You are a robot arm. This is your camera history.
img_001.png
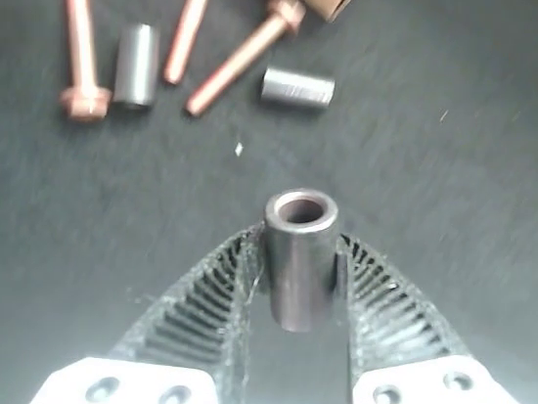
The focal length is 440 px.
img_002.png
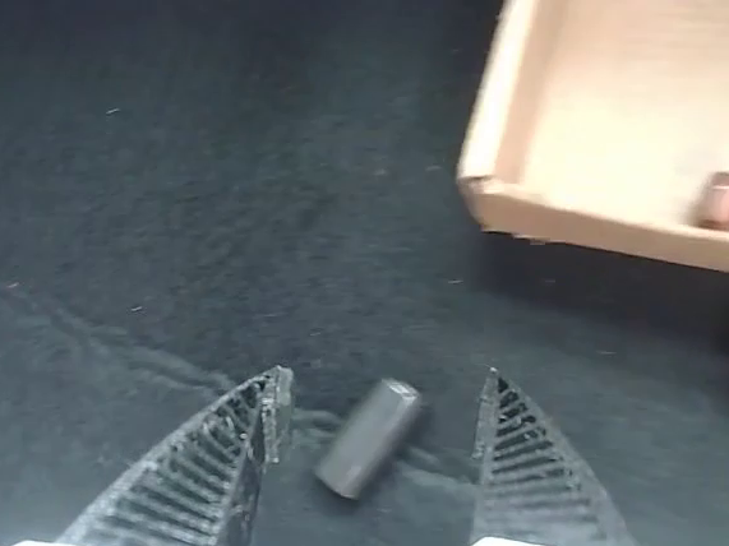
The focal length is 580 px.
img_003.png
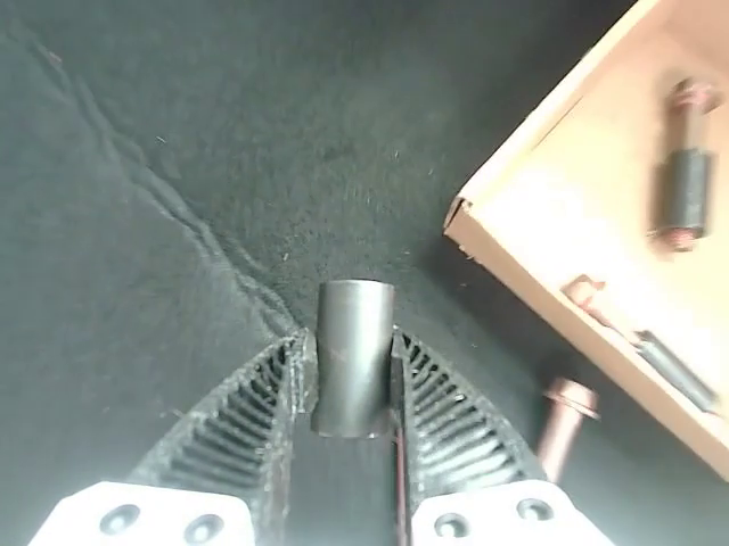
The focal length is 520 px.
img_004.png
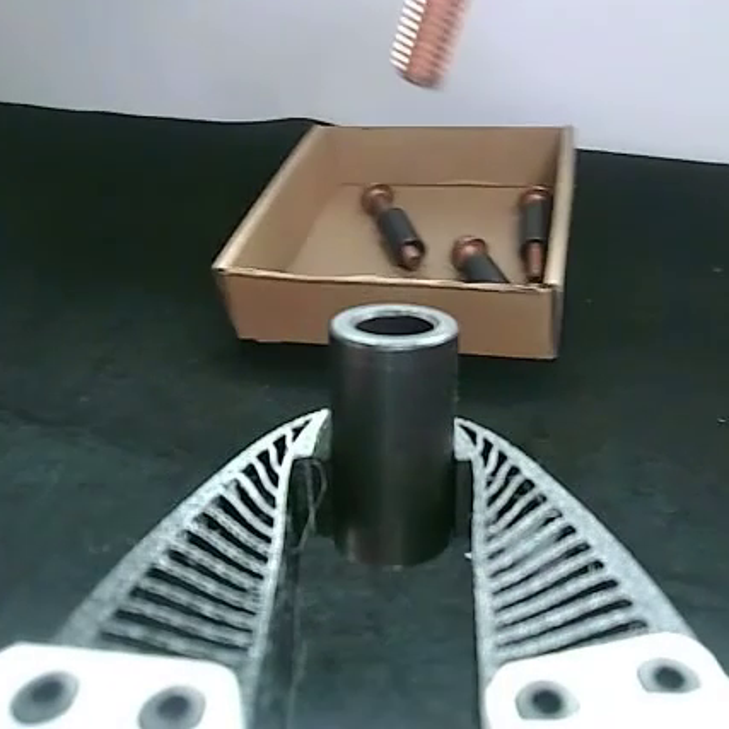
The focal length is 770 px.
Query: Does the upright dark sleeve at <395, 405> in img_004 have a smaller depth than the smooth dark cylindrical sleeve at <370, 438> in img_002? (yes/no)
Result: Yes.
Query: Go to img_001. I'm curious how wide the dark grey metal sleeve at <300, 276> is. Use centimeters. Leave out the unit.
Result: 1.9
